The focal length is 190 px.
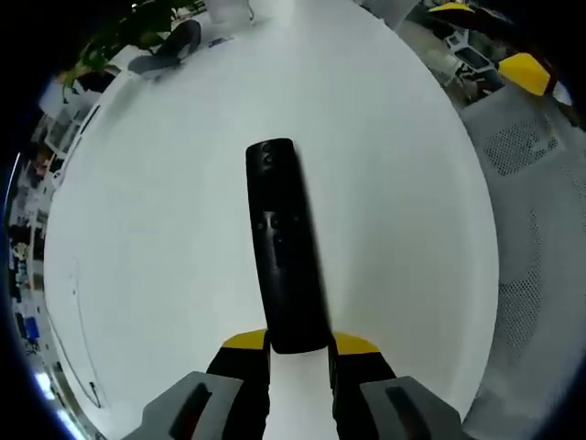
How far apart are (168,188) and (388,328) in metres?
0.22

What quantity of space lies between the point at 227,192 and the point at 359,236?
10.7 centimetres

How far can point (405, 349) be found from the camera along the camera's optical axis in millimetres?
116

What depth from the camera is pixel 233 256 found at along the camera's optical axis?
13.5 cm

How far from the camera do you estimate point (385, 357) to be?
116 millimetres

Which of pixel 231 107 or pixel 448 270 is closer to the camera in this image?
pixel 448 270

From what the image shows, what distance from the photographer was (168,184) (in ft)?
0.49

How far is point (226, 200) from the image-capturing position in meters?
0.14

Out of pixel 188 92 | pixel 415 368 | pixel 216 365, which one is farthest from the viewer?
pixel 188 92

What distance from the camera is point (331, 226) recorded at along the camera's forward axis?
0.443 ft

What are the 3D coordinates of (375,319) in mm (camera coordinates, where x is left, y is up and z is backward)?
(-52, -59, -122)

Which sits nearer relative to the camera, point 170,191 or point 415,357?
point 415,357

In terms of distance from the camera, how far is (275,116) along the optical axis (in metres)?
0.15

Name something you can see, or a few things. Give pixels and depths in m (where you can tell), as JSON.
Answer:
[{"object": "white table", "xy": [402, 183], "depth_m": 0.139}, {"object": "long black remote", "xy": [282, 247], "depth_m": 0.114}, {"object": "grey mesh seat", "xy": [531, 211]}]

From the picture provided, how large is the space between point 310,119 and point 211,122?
0.10 metres

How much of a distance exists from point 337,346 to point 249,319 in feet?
0.23

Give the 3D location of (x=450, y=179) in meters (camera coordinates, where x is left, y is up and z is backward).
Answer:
(-0.139, 0.053, -0.138)

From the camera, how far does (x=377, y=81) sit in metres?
0.16
